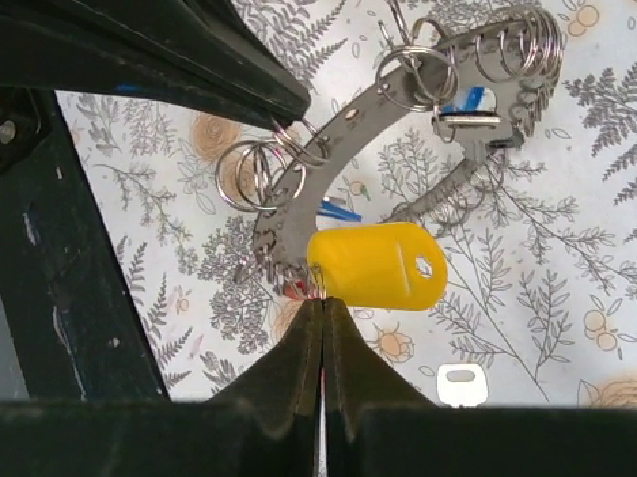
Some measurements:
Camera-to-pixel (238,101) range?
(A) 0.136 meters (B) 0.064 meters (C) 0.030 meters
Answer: A
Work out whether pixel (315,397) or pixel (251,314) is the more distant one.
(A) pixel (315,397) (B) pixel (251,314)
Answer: B
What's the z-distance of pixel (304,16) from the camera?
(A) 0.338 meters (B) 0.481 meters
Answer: A
